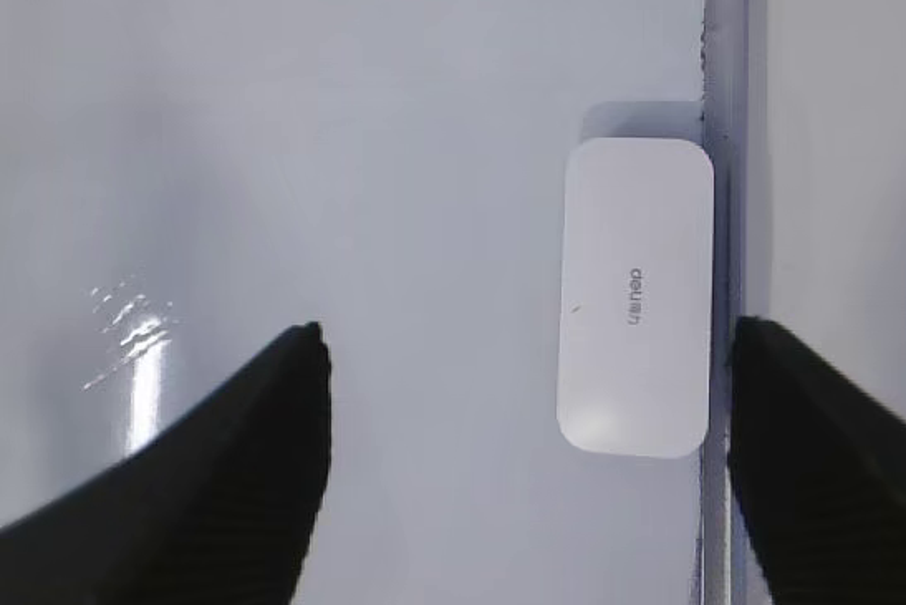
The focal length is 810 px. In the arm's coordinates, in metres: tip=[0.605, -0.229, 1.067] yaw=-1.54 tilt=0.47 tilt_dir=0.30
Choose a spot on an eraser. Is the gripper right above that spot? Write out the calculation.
Eraser: pixel (638, 299)
Spot straight below the gripper: (585, 275)
Gap right in the image ≈ 0.022 m
Gap up in the image ≈ -0.009 m
Image right, in the arm's axes = (cos(yaw), sin(yaw)) = (cos(-1.54), sin(-1.54)) = (0.031, -1.000)
Image up, in the arm's axes = (-sin(yaw), cos(yaw)) = (1.000, 0.031)
Move = gap right × image right + gap up × image up = 0.022 × (0.031, -1.000) + (-0.009) × (1.000, 0.031) = (-0.008, -0.022) m
Goal = tip + move = (0.605, -0.229) + (-0.008, -0.022) = (0.597, -0.251) m
Distance to move = √((-0.008)² + (-0.022)²) = 0.023 m
Lined up (within 0.02 m)? 0.023 ≥ 0.02, so no
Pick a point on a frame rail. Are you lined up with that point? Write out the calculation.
Frame rail: pixel (724, 85)
Spot straight below the gripper: (585, 275)
Gap right in the image ≈ 0.061 m
Gap up in the image ≈ 0.083 m
Image right, in the arm's axes = (cos(yaw), sin(yaw)) = (cos(-1.54), sin(-1.54)) = (0.031, -1.000)
Image up, in the arm's axes = (-sin(yaw), cos(yaw)) = (1.000, 0.031)
Move = gap right × image right + gap up × image up = 0.061 × (0.031, -1.000) + 0.083 × (1.000, 0.031) = (0.085, -0.058) m
Goal = tip + move = (0.605, -0.229) + (0.085, -0.058) = (0.690, -0.287) m
Distance to move = √(0.085² + (-0.058)²) = 0.103 m
Lined up (within 0.02 m)? 0.103 ≥ 0.02, so no
